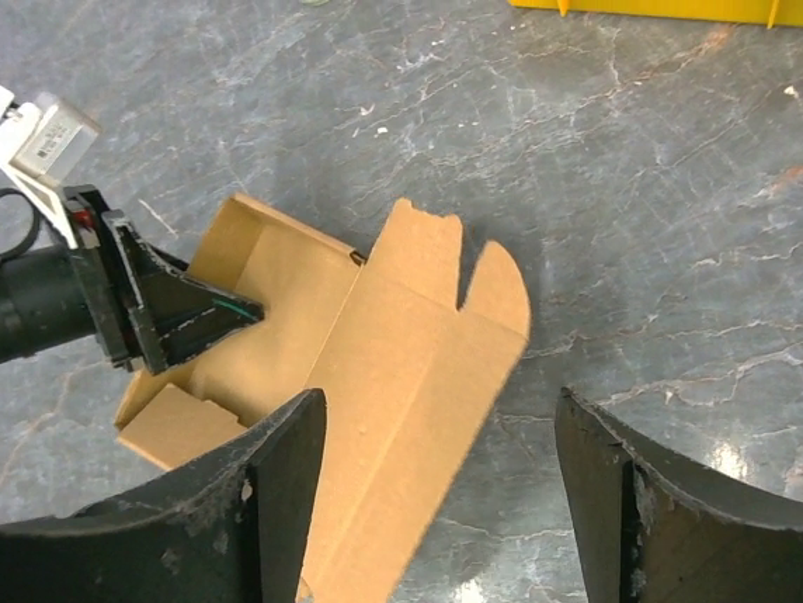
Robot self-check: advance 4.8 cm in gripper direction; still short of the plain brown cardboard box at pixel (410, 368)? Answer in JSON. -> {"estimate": true}
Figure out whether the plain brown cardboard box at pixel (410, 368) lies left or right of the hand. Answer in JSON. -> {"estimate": "left"}
